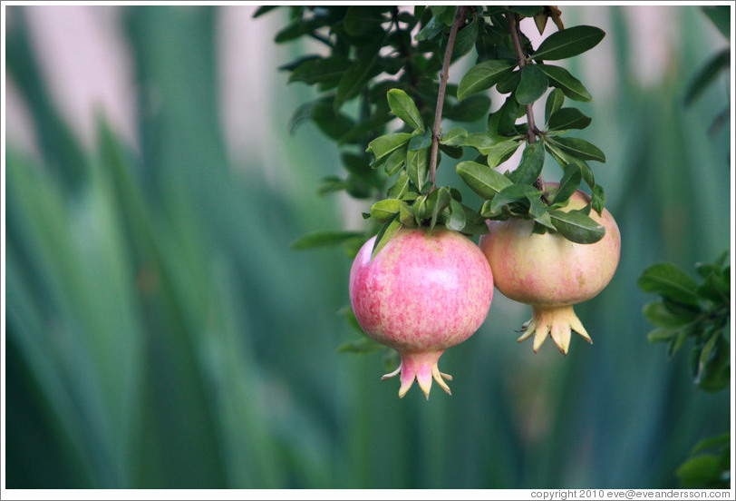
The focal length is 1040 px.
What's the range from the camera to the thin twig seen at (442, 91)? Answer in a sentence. Measured from the camera, the thin twig seen at (442, 91) is 0.489 meters away.
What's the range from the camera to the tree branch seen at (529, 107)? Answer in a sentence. Measured from the camera, the tree branch seen at (529, 107) is 0.522 meters away.
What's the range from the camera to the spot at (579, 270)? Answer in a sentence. Measured from the camera, the spot at (579, 270) is 0.513 meters away.
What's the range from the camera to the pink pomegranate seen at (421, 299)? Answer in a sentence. Measured from the camera, the pink pomegranate seen at (421, 299) is 0.484 meters away.
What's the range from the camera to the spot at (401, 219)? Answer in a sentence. Measured from the camera, the spot at (401, 219) is 0.491 meters away.
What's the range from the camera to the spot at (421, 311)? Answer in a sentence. Measured from the camera, the spot at (421, 311) is 0.485 meters away.
